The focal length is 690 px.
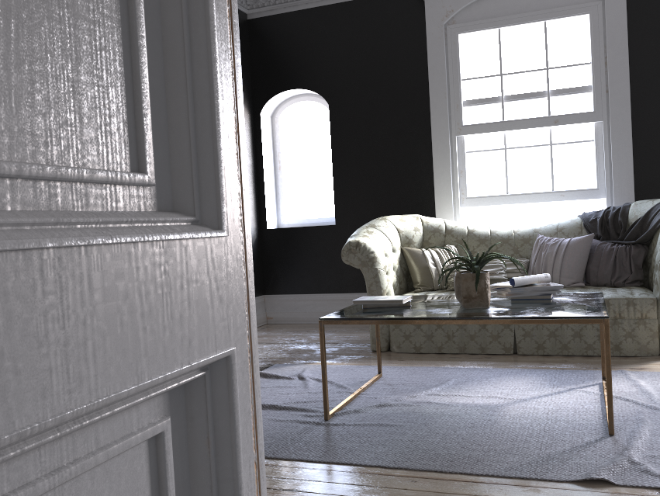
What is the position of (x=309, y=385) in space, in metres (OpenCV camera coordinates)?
(-0.13, 0.91, 4.57)

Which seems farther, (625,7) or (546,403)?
(625,7)

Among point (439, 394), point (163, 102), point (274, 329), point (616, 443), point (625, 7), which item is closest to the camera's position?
point (163, 102)

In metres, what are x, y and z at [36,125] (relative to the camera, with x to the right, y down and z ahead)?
(-0.29, -0.12, 0.68)

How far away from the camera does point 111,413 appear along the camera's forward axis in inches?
28.6

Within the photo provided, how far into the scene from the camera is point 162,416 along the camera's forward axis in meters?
0.86

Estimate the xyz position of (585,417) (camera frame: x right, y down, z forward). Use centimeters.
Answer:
(131, 87, 356)

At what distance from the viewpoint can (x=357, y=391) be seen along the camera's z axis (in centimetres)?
425

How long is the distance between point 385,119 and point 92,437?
680cm

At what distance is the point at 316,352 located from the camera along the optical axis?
5.84 meters

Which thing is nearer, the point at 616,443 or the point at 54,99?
the point at 54,99

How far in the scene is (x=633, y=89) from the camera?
6.49 metres

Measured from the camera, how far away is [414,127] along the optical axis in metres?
7.20

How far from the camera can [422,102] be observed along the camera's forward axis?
7163mm

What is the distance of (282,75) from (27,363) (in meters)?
7.37

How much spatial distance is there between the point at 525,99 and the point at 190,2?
6279 millimetres

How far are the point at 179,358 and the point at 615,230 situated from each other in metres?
5.67

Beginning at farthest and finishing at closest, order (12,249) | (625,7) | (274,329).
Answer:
(274,329), (625,7), (12,249)

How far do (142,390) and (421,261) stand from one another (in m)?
5.45

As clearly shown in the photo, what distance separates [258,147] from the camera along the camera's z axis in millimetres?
7817

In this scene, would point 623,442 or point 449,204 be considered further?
point 449,204

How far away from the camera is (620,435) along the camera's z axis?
3247mm

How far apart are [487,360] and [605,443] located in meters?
2.02
